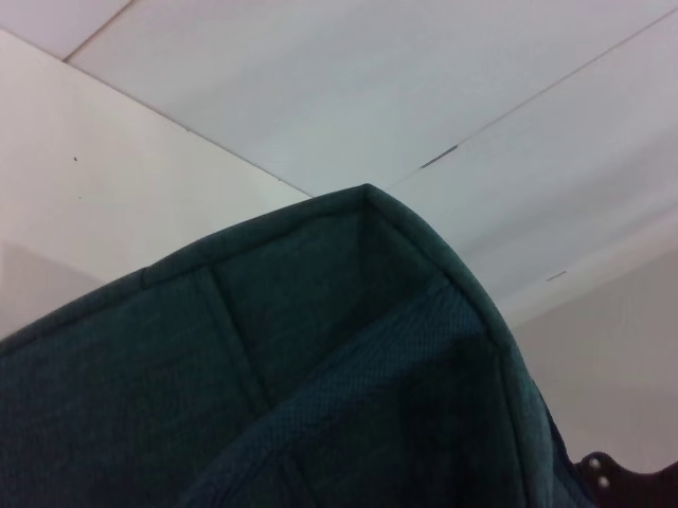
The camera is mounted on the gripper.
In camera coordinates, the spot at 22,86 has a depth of 36.0 cm.
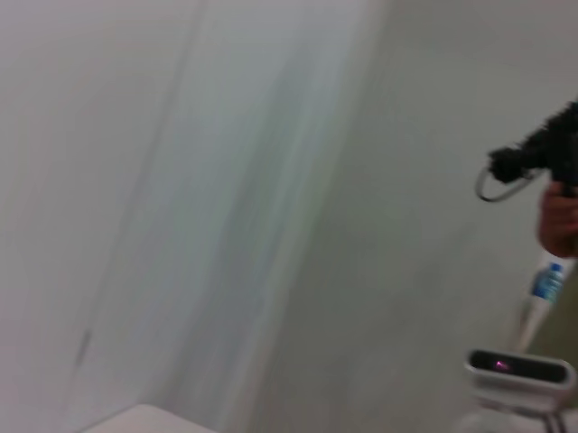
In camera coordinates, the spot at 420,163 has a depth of 164.1 cm.
